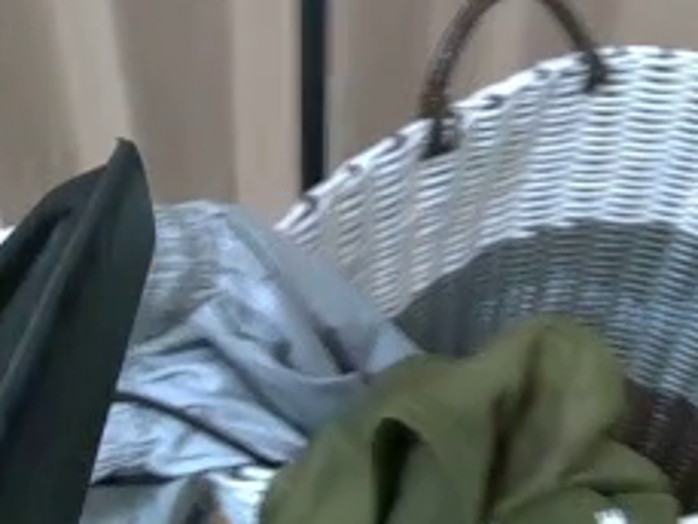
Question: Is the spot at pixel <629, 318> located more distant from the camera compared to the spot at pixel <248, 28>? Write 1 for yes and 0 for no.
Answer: 0

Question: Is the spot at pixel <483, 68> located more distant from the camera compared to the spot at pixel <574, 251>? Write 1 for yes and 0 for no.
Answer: 1

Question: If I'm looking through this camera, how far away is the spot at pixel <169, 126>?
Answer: 1.018 m

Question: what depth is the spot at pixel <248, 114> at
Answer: 1.008 m

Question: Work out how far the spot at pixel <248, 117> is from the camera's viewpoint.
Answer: 1.011 m

